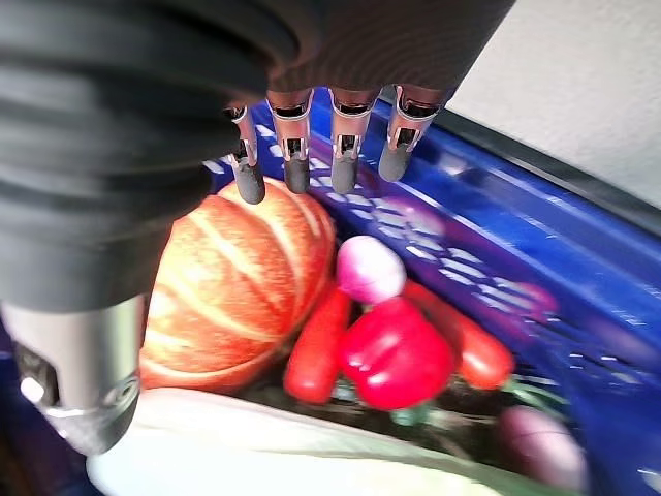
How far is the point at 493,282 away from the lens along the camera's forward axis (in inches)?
7.73

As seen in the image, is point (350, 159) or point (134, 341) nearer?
point (134, 341)

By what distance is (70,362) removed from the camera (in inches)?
2.55

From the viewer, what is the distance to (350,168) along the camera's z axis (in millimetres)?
156

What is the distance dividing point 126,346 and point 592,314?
0.200 metres

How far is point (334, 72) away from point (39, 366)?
0.284ft

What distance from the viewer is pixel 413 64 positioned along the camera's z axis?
76 mm

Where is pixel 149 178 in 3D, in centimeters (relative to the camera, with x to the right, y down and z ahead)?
(-2.7, -1.4, 5.3)

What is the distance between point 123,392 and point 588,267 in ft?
0.624

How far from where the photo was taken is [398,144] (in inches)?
5.44

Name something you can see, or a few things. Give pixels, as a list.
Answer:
- red pepper (398, 350)
- pink onion (371, 268)

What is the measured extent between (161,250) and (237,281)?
132 mm

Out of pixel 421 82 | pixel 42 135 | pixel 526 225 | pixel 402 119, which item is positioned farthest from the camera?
pixel 526 225

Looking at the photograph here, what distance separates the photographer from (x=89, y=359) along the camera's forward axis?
0.218ft

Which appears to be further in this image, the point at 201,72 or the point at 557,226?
the point at 557,226

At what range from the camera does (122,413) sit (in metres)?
0.080

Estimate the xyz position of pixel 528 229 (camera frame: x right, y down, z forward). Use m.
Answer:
(0.105, -0.016, 0.159)

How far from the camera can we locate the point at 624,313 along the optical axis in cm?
15.0
